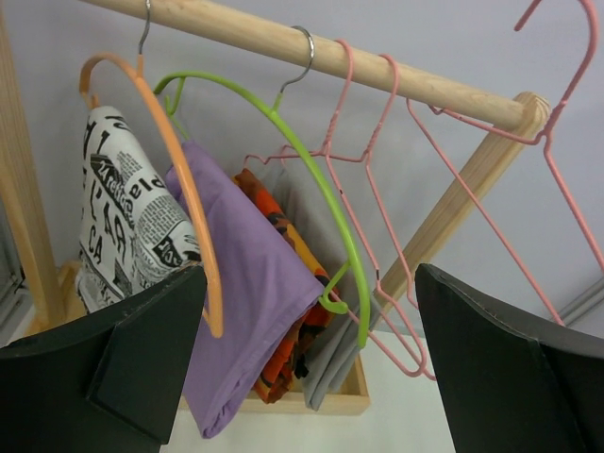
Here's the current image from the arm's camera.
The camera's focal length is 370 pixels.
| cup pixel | Not in the image. |
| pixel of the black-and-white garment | (x=128, y=217) |
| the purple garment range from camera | 395 millimeters. |
